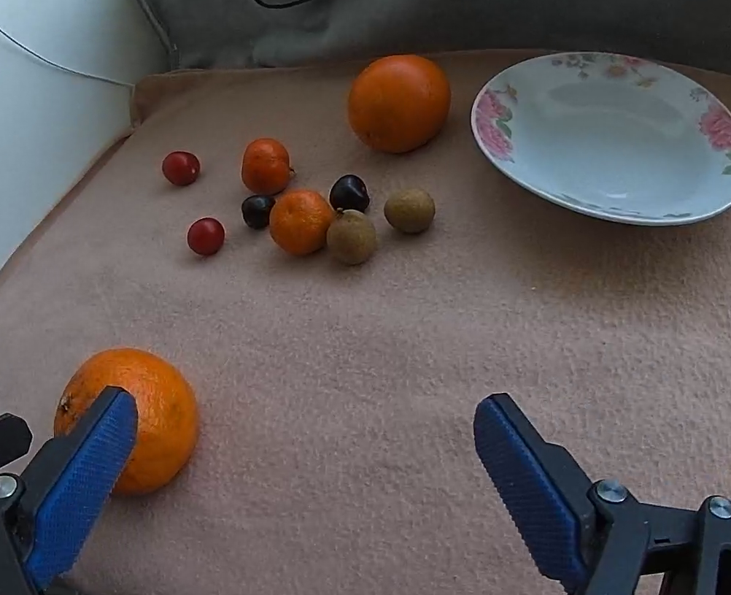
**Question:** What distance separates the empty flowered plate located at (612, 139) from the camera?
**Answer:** 24.4 cm.

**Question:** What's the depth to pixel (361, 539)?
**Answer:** 15.3 cm.

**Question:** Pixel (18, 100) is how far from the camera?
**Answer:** 32.3 cm.

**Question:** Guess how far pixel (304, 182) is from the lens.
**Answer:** 30.5 cm.

